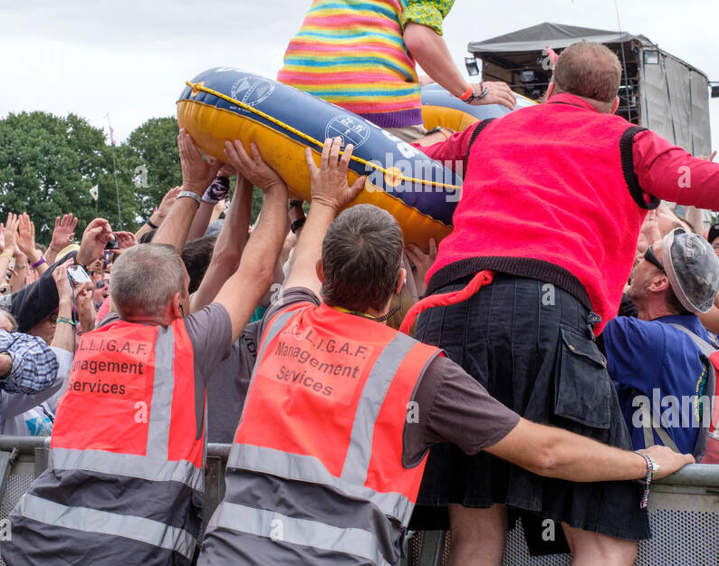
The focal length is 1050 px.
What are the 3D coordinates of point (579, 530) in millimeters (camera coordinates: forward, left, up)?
(2841, -595, -666)

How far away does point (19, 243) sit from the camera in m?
6.67

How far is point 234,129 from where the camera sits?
383cm

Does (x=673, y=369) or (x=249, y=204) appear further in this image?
(x=249, y=204)

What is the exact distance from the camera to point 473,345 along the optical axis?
3.02 metres

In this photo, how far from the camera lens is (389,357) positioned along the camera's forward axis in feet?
9.04

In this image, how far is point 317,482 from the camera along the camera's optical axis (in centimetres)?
269

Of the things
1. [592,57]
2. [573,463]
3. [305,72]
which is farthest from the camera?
[305,72]

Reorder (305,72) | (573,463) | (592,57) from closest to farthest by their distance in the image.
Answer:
(573,463), (592,57), (305,72)

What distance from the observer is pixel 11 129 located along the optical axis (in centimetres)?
5469

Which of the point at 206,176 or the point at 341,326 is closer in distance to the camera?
the point at 341,326

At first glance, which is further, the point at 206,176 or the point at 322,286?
the point at 206,176

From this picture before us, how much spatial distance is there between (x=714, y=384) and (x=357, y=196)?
135 cm

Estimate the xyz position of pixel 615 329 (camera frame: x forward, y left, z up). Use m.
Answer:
(3.20, -0.79, -0.14)

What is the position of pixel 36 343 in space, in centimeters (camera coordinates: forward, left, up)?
(426, 128, -24)

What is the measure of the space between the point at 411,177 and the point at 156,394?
4.04ft

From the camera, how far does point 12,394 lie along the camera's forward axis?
4488 mm

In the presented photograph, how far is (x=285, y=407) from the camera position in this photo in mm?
2771

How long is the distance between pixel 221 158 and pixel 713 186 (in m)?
1.92

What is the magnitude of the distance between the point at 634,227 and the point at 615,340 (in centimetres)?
35

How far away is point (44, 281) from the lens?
5149 millimetres

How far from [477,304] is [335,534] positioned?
0.79m

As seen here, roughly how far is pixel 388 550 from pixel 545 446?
1.59 ft
